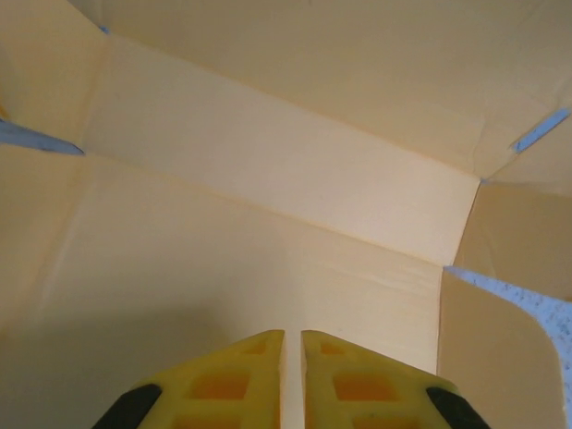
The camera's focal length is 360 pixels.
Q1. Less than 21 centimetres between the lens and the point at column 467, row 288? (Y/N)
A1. Y

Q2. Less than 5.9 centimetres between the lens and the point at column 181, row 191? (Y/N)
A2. N

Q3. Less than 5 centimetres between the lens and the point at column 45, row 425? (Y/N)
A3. N

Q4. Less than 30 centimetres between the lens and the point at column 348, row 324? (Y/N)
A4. Y

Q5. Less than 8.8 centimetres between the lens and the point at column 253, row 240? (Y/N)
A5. N

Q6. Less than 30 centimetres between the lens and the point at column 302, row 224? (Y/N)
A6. Y

